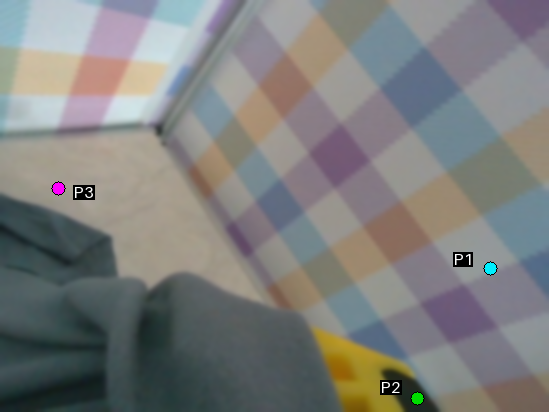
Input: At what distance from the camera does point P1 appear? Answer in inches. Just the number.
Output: 21.0
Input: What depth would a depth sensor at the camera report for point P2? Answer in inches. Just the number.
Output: 2.2
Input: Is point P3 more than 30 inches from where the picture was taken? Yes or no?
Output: no
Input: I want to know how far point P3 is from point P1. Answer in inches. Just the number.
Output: 28.3
